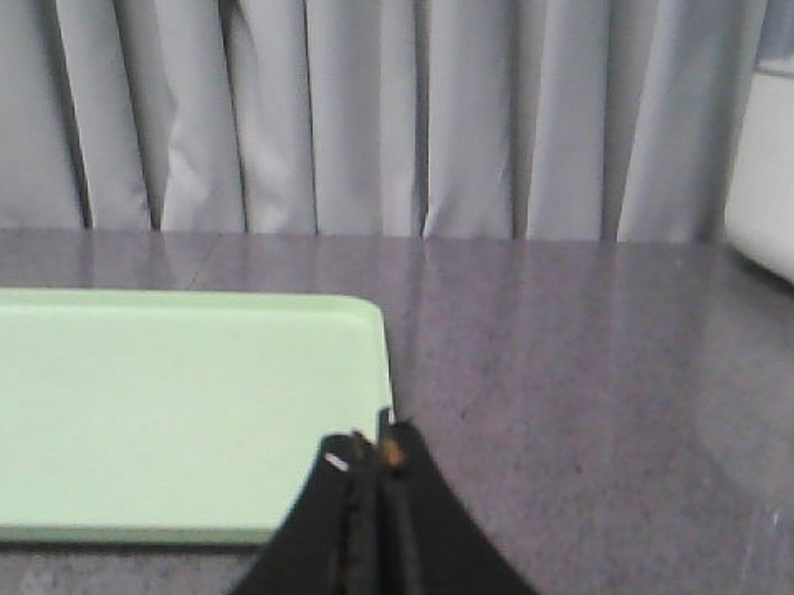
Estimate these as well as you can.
what's the side-to-side gap from the fingers to the tray near column 4, row 414
Use cm. 18.5 to the left
How far to go forward till I'm level with the tray near column 4, row 414? Use cm. Number only. 26.6
